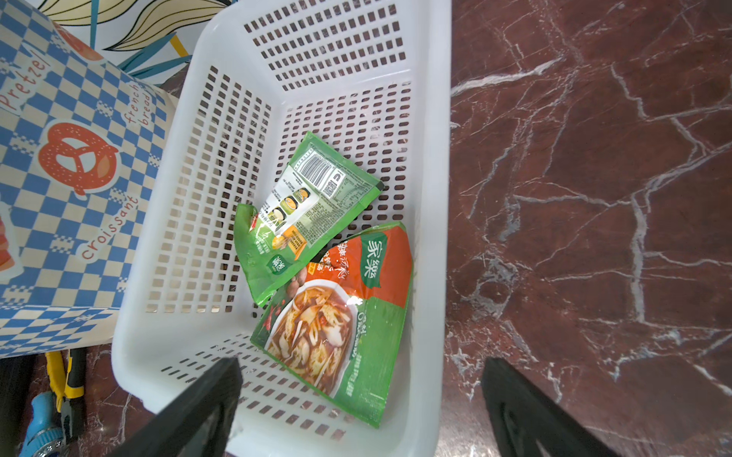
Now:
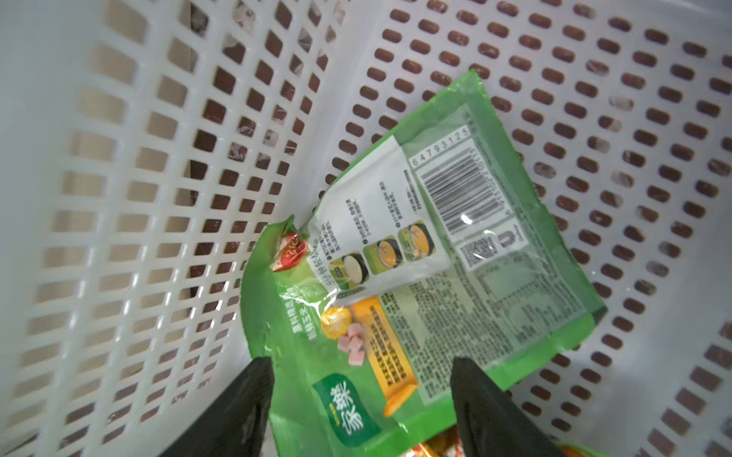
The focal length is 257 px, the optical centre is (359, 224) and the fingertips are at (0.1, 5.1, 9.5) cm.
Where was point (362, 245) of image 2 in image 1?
[279, 202]
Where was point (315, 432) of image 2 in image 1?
[266, 277]
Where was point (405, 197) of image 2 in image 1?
[295, 181]
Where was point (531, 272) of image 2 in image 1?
[352, 185]
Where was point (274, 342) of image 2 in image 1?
[252, 259]
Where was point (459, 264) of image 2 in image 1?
[323, 196]
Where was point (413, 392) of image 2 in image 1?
[305, 245]
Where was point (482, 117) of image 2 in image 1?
[317, 143]
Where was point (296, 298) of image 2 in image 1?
[259, 239]
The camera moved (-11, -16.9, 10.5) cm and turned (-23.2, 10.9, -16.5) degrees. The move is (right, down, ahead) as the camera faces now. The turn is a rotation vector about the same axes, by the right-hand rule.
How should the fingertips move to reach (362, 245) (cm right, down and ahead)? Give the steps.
Match in image 1: (279, 202)
Lens distortion: small
With the camera's turn undone = (279, 202) rotated by (23.2, -10.9, 16.5) degrees = (233, 43)
Shift in y = 43 − 245 = -202 px
Pixels from centre = 43 − 224 = -181 px
Depth = (focal length × move down − pixels from centre × move ahead) ÷ shift = (257 × (-16.9) − (-181) × 10.5) ÷ (-202) = (-4343.3 − (-1900.5)) ÷ (-202) = -2442.8 ÷ (-202) = 12.1 cm
Right of the camera = (x − centre x) × depth ÷ focal length = (362 − 359) × 12.1 ÷ 257 = 0.1 cm
Down from the camera = (y − centre y) × depth ÷ focal length = (245 − 224) × 12.1 ÷ 257 = 1.0 cm
Offset = (right, down, depth) − fingertips = (0.1, 1.0, 12.1) − (0.1, 5.1, 9.5) = (0.0, -4.1, 2.6) cm
If I closed now, would that point be between the fingertips? no
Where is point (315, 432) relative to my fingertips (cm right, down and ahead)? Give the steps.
Match in image 1: (266, 277)
Lens distortion: small
With the camera's turn undone = (266, 277) rotated by (23.2, -10.9, 16.5) degrees = (206, 132)
Shift in y = 132 − 432 = -300 px
Pixels from centre = 132 − 224 = -92 px
Depth = (focal length × move down − pixels from centre × move ahead) ÷ shift = (257 × (-16.9) − (-92) × 10.5) ÷ (-300) = (-4343.3 − (-966)) ÷ (-300) = -3377.3 ÷ (-300) = 11.3 cm
Right of the camera ≈ -1.9 cm
Down from the camera ≈ 8.6 cm
Offset = (right, down, depth) − fingertips = (-1.9, 8.6, 11.3) − (0.1, 5.1, 9.5) = (-2.0, 3.5, 1.8) cm
If I closed now, would that point be between the fingertips? no
